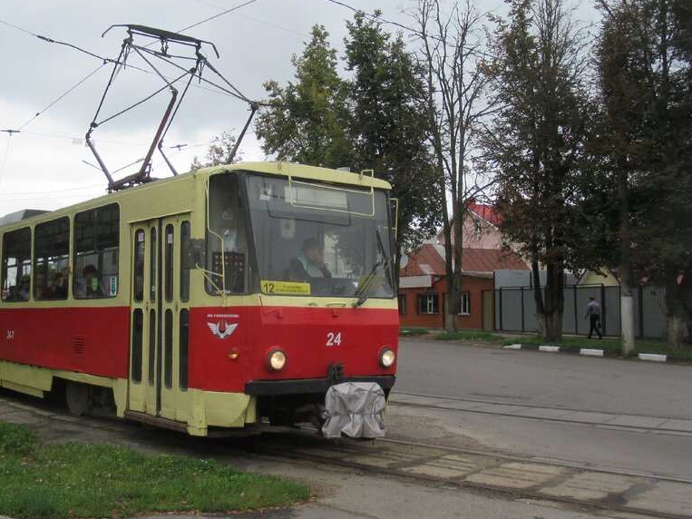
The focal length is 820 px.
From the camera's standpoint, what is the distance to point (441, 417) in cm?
1290

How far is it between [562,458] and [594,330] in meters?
25.4

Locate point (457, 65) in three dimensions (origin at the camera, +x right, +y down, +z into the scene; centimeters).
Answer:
(454, -792, 3376)

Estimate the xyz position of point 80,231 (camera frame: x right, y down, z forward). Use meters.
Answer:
(-3.81, -0.40, 11.57)

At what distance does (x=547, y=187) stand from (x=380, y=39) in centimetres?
1161

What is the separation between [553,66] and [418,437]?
20421 mm

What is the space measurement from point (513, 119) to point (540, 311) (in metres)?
7.31

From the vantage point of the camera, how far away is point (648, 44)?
23.8 m

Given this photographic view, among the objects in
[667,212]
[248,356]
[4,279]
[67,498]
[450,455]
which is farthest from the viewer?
[667,212]

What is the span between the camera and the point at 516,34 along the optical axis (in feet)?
99.6

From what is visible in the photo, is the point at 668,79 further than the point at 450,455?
Yes

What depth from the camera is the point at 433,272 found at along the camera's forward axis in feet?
152

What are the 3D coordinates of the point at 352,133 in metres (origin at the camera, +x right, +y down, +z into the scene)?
(0.26, -5.47, 35.74)

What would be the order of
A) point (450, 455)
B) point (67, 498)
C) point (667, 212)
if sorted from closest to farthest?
1. point (67, 498)
2. point (450, 455)
3. point (667, 212)

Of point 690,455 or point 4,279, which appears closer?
point 690,455

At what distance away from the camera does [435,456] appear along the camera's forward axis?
966cm

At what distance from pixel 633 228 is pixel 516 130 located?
20.2 feet

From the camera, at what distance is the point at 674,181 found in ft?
74.0

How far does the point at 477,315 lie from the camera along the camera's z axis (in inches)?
1664

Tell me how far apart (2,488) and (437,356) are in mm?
17418

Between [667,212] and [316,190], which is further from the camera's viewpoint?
[667,212]

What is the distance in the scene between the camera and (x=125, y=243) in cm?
1024

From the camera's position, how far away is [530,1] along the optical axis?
100 feet
